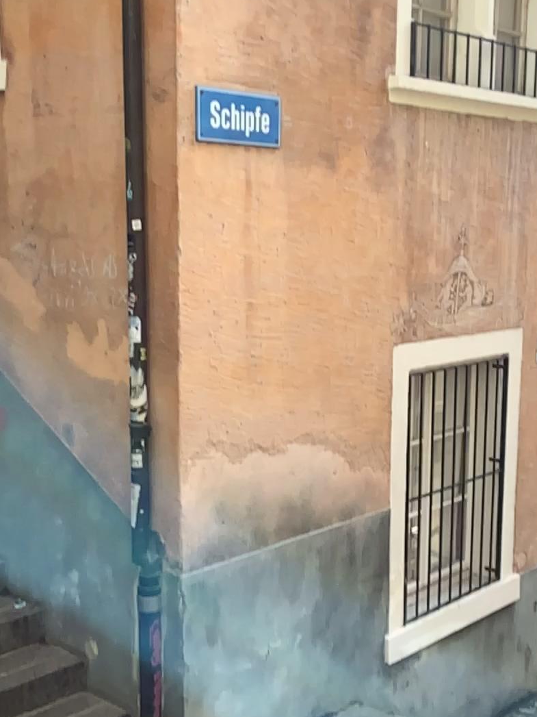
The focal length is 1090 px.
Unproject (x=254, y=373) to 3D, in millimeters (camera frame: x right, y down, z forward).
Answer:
(-60, 67, 4859)

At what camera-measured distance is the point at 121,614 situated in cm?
492

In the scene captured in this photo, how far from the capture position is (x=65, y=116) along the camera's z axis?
4760mm

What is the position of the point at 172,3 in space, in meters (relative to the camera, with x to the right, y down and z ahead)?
(-0.37, -1.38, 4.35)

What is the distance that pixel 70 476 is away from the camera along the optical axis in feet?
16.4

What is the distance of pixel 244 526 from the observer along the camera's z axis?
16.2ft

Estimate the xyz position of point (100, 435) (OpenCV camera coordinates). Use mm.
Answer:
(-741, 339, 4848)

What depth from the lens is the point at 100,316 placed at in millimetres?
4753

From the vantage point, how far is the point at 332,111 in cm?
503

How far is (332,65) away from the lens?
5.00 meters

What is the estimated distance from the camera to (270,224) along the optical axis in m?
4.83

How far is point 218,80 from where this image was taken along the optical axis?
461cm
